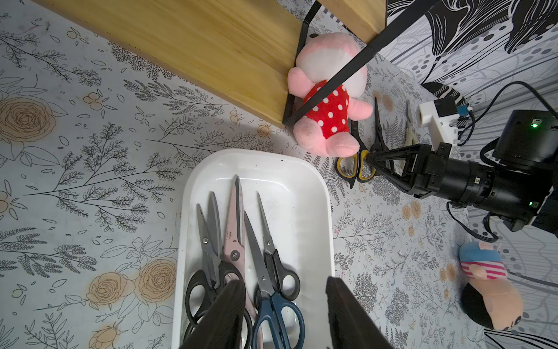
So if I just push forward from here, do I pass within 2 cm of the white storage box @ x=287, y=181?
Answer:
no
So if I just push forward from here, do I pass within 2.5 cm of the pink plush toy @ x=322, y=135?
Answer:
no
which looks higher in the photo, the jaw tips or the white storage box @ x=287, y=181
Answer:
the white storage box @ x=287, y=181
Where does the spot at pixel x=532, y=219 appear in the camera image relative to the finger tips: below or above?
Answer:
above
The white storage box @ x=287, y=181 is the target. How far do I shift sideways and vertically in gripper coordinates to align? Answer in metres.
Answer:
right 0.007 m / down 0.043 m
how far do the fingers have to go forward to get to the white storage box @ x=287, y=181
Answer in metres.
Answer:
roughly 0.179 m
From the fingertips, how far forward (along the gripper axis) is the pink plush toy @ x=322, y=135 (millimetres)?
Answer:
roughly 206 mm
